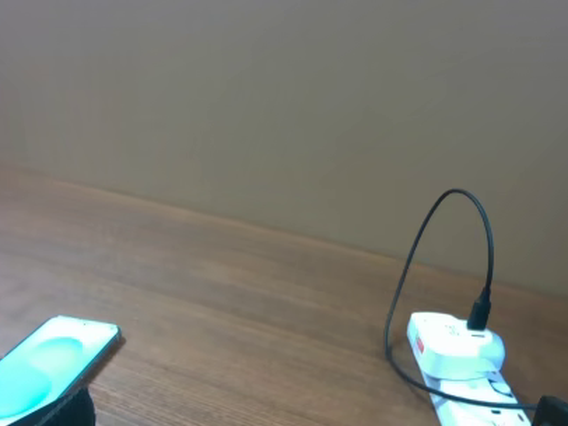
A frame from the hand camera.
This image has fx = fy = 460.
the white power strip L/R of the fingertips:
right
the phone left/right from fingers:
0.210m left
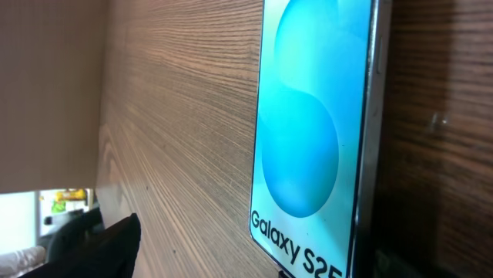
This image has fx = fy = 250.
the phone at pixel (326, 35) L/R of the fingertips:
right
